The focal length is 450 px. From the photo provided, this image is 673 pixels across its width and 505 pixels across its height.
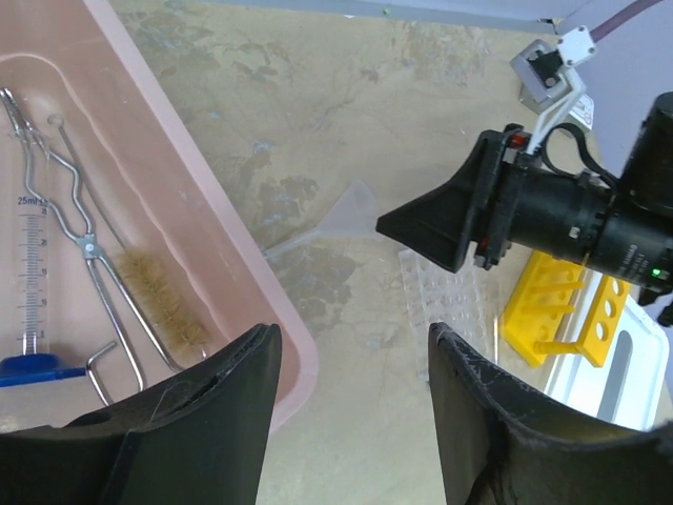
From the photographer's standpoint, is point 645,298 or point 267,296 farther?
point 645,298

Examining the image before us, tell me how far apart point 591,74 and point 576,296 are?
0.406m

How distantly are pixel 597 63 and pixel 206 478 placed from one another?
806mm

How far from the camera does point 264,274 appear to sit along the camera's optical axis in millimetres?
251

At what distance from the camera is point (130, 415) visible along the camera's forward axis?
0.254 ft

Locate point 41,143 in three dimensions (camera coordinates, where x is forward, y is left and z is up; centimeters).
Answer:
(34.2, 21.0, 7.8)

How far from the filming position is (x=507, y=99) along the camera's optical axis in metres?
0.593

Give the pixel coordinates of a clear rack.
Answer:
(445, 300)

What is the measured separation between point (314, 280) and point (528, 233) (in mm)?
198

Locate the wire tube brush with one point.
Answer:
(150, 294)

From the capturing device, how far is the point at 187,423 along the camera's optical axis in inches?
3.01

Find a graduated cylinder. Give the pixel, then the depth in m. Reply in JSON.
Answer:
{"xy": [28, 284], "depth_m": 0.325}

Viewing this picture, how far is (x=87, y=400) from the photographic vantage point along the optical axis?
0.327 m

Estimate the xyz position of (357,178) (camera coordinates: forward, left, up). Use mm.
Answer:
(462, -22, 75)

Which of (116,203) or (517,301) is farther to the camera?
(517,301)

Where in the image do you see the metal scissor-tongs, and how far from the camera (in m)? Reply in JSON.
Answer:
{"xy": [83, 248], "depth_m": 0.342}

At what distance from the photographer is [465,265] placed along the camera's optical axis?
0.507 m

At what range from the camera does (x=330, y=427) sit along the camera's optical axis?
1.326 ft

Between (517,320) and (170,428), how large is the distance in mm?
506

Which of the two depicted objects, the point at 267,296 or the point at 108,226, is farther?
the point at 108,226

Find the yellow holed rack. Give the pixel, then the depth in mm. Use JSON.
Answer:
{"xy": [566, 305], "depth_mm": 496}

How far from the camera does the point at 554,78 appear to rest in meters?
0.270
